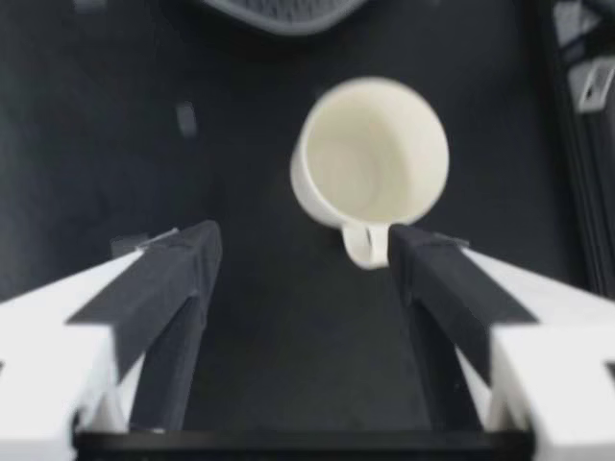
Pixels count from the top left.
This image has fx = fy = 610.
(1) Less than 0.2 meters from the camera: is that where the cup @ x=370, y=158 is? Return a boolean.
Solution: false
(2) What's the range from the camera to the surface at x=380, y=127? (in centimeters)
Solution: I'd say 38.2 centimeters.
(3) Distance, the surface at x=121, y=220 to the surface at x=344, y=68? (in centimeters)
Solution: Approximately 17.5 centimeters.
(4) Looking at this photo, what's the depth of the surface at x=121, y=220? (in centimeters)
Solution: Estimated at 37.3 centimeters.
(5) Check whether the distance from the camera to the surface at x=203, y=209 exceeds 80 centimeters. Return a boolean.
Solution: false
